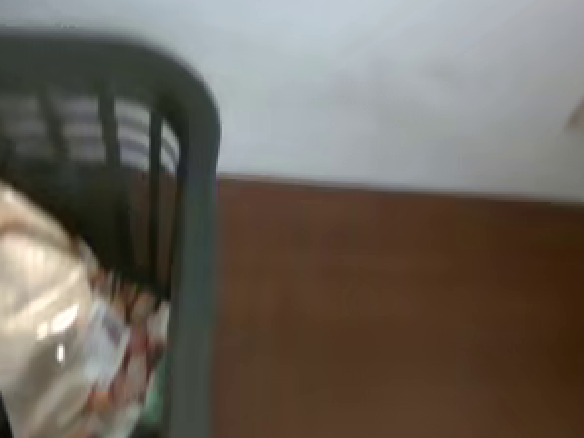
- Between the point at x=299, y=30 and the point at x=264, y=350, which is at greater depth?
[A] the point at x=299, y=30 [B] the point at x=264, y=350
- [B]
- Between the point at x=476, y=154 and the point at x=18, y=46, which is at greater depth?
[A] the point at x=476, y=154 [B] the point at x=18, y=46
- [A]
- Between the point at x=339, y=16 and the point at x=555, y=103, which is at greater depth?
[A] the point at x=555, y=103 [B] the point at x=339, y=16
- [A]
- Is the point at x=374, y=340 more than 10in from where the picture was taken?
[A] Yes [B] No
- [A]
